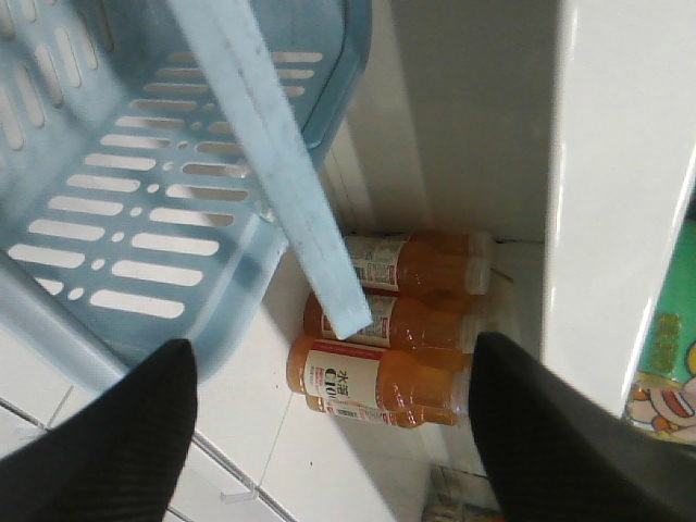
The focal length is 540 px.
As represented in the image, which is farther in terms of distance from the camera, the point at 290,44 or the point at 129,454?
the point at 290,44

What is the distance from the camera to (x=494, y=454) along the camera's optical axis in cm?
10.7

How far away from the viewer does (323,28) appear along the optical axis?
332 millimetres

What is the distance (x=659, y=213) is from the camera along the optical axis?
0.403 ft

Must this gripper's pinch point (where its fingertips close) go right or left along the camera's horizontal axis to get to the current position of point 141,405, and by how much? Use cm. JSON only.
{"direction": "left", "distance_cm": 3.1}

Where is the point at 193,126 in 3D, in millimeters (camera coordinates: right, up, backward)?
(-80, 65, -307)

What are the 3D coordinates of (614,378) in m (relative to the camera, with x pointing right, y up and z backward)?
(0.089, -0.044, -0.173)

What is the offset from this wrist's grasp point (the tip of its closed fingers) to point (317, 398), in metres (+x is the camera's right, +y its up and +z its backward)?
(-0.021, -0.156, -0.516)

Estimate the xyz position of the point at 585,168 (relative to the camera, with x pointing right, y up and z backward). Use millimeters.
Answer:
(54, 16, -117)

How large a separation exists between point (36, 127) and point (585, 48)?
0.921ft

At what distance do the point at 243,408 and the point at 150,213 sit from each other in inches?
13.12

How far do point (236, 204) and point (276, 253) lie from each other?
34 mm

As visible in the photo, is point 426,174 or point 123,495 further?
point 426,174

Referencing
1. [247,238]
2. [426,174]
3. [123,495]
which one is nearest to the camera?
[123,495]

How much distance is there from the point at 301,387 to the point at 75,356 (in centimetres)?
45.3

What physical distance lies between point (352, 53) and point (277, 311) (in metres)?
0.34

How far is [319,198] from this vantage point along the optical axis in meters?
0.12

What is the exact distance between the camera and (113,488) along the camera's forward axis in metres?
0.07

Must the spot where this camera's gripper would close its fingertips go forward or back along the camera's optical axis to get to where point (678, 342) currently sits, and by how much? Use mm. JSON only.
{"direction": "forward", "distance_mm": 67}

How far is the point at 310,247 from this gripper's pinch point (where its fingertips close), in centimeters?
3.1

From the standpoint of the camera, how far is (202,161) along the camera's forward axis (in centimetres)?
28.6

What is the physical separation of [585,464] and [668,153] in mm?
79

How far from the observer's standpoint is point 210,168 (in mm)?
282

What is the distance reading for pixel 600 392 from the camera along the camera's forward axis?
0.18 m

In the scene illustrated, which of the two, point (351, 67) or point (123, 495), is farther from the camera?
point (351, 67)

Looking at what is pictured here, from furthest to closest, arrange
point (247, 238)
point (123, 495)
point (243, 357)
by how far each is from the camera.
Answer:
point (243, 357), point (247, 238), point (123, 495)

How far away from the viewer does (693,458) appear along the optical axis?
74 millimetres
